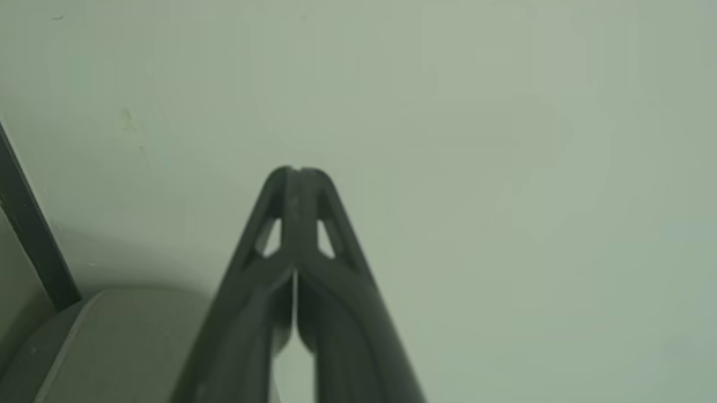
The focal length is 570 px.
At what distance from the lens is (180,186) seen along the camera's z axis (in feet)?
2.26

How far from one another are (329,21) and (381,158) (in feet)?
0.58

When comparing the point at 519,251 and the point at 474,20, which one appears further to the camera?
the point at 519,251

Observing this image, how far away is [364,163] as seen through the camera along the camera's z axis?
0.66 meters

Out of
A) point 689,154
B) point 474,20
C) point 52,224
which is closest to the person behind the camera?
point 474,20

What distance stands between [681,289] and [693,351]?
0.14 meters

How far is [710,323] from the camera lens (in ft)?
2.65

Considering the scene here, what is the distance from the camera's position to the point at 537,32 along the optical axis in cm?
56.1

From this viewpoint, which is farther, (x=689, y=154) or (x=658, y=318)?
(x=658, y=318)

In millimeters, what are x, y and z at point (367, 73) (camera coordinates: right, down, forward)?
(11, -138, 589)

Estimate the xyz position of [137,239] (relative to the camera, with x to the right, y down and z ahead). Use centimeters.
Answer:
(-30.3, 5.2, 74.6)

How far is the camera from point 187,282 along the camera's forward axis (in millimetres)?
795

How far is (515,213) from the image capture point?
702 mm

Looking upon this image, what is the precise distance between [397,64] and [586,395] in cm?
64.2

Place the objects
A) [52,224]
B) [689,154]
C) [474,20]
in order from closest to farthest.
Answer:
[474,20] < [689,154] < [52,224]

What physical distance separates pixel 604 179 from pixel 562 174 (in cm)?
4.7

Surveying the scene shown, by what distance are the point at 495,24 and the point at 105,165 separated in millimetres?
484

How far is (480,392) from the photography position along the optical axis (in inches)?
36.55

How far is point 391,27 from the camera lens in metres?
0.56

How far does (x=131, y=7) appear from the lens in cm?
54.1

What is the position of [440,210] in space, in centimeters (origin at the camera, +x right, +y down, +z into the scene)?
(10.1, 0.9, 70.3)

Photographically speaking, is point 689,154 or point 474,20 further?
point 689,154

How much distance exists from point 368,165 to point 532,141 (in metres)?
0.18
